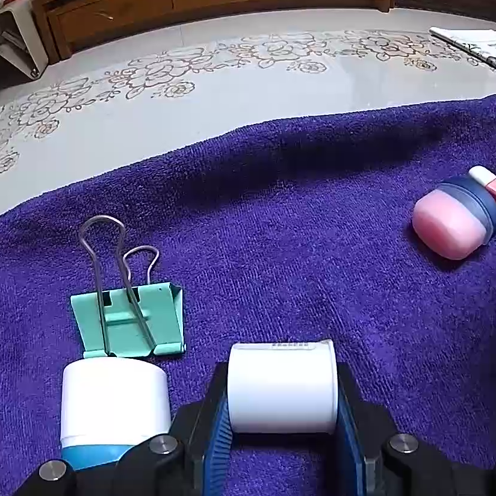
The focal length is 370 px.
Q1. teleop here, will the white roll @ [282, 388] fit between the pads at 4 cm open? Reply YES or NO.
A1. YES

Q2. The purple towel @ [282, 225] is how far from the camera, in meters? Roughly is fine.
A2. 0.16 m

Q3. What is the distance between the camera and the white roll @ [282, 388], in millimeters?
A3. 97 mm

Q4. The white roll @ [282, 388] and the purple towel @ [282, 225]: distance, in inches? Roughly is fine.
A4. 3 in

